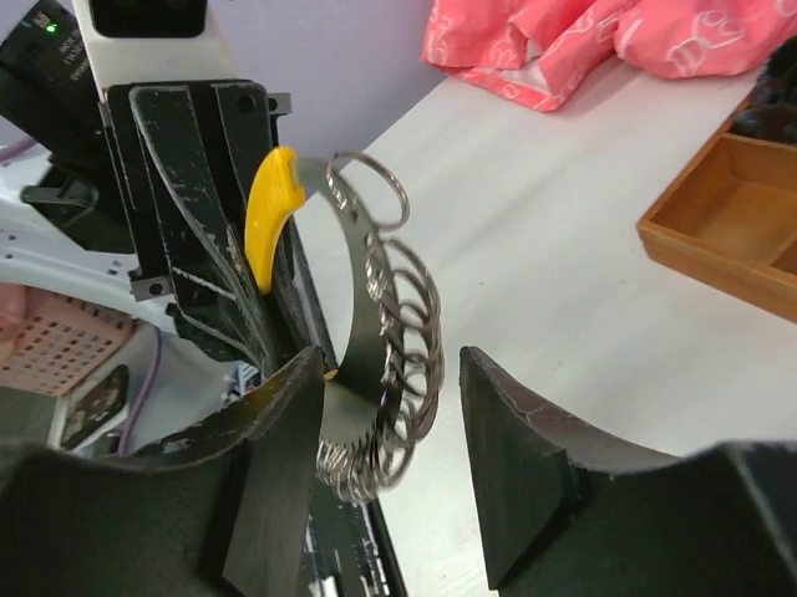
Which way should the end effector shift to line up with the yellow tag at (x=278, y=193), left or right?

Left

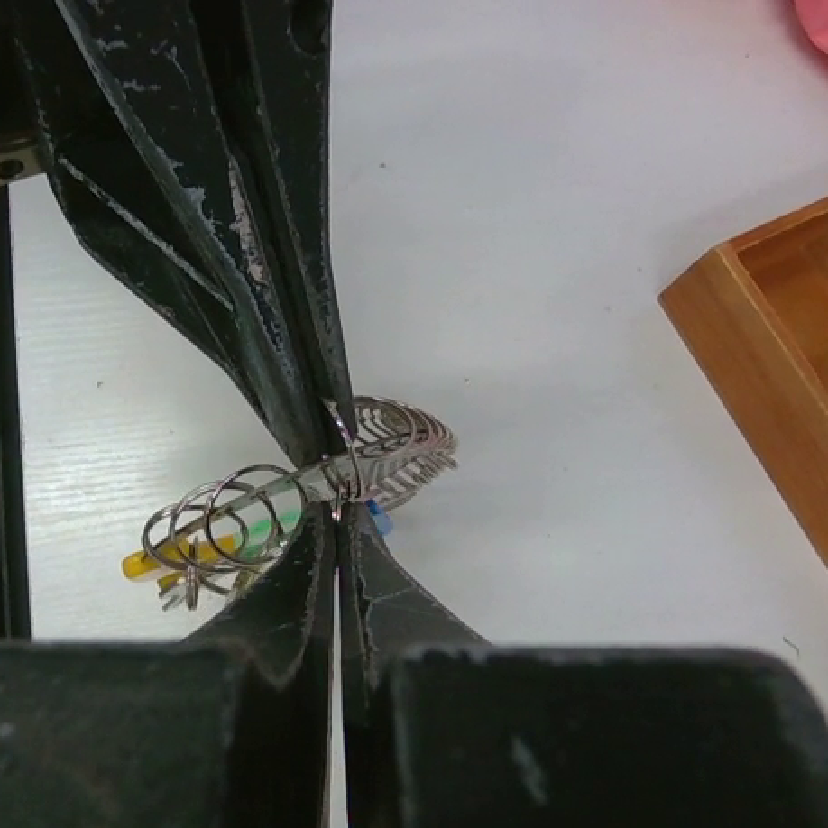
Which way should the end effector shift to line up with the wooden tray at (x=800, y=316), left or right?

Right

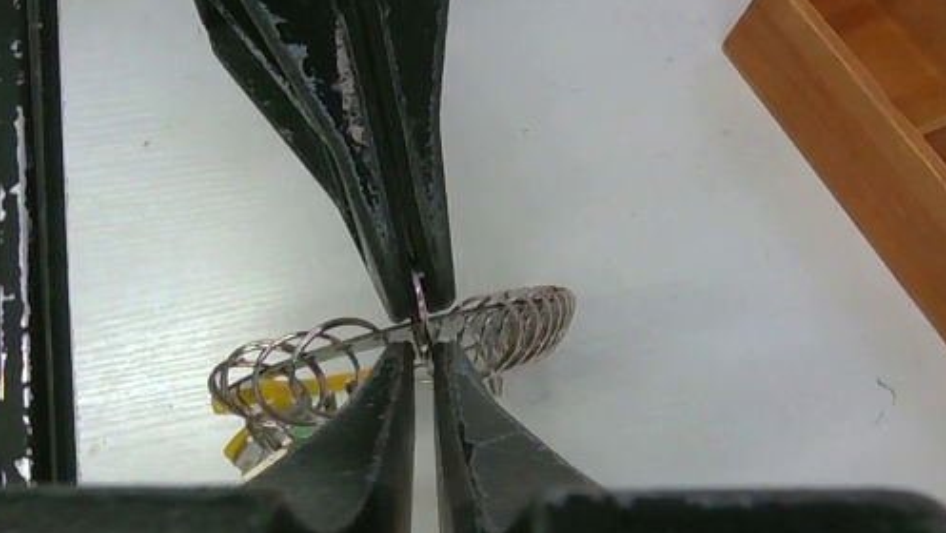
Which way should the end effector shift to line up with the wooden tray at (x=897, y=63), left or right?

Right

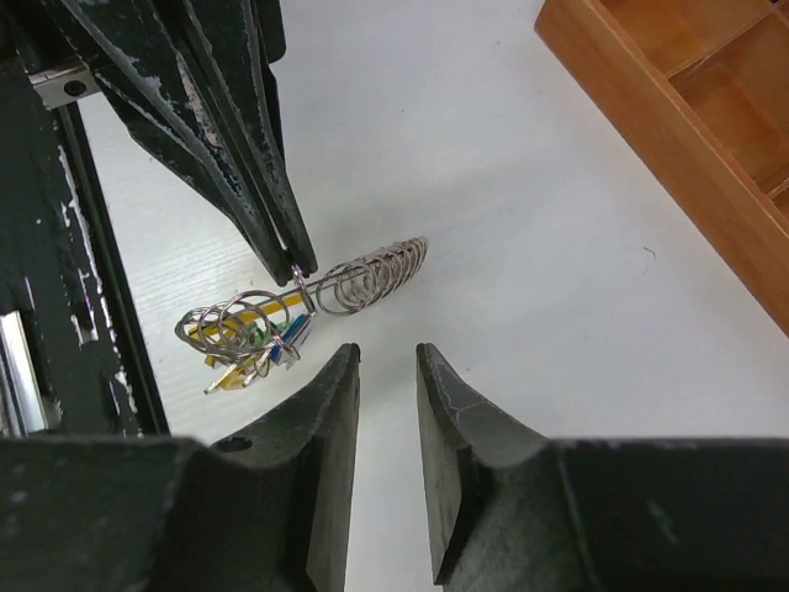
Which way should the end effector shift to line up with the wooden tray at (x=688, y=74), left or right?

Right

